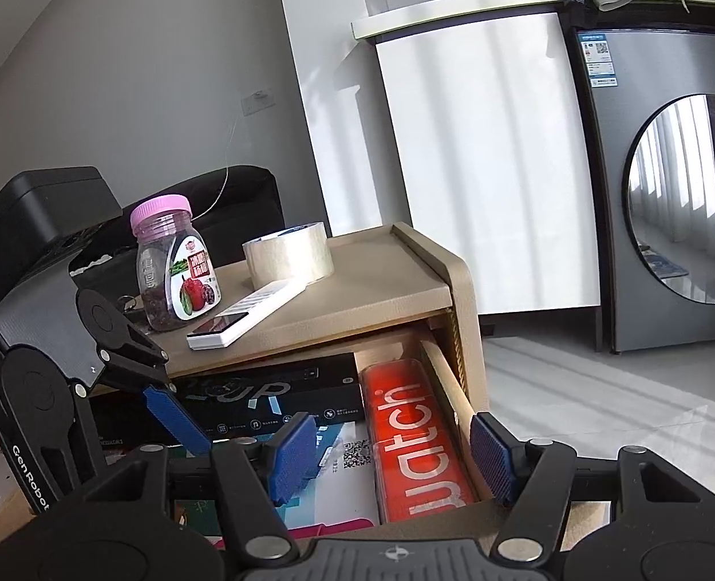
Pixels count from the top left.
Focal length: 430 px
> Is the spot at (627, 246) more distant from the camera than 200 centimetres? Yes or no?
No
> Report the depth value at the spot at (710, 226). Write numbers in words.
Seventy-three centimetres
> How far back from the lens is the spot at (64, 106)? Write numbers in words.
Two hundred fourteen centimetres
> At what distance from the camera does the spot at (179, 166) appear? Write numbers in words.
One hundred ninety-five centimetres
